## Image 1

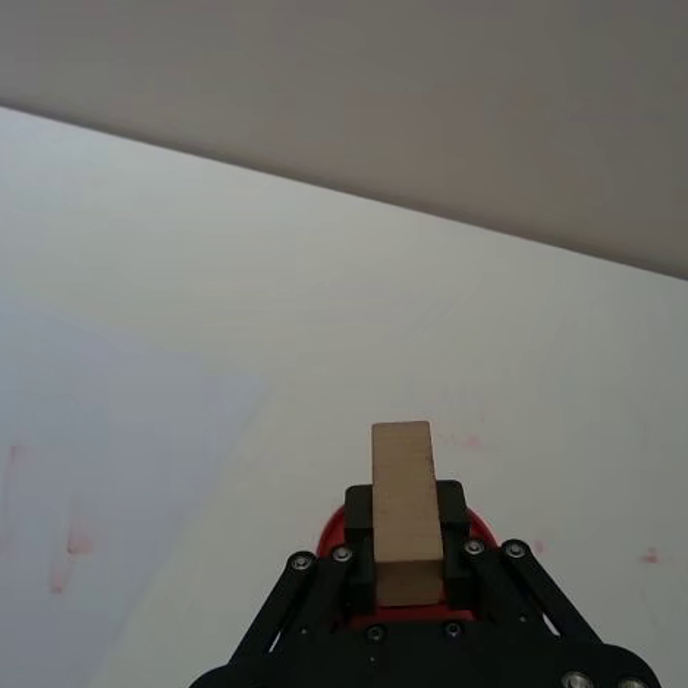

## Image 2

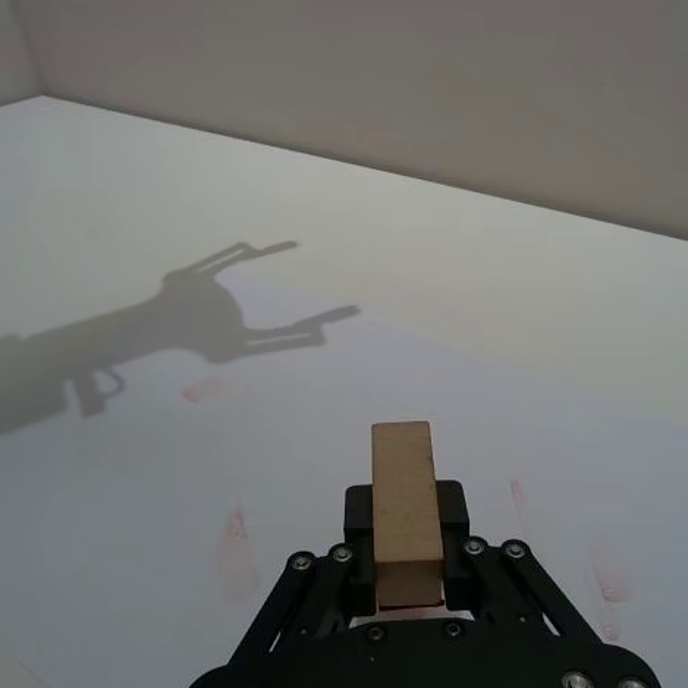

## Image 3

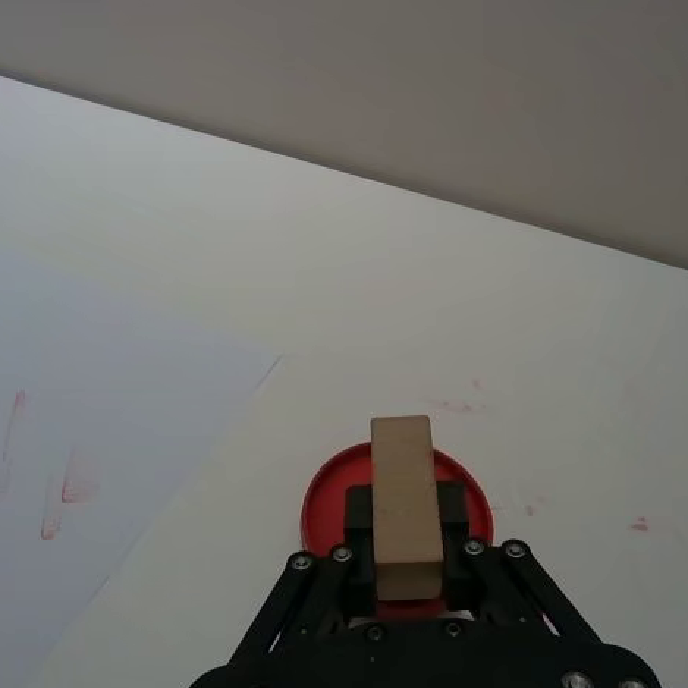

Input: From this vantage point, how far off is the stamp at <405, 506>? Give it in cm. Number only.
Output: 16.0
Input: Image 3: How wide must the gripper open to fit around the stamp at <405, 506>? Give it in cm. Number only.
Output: 1.8
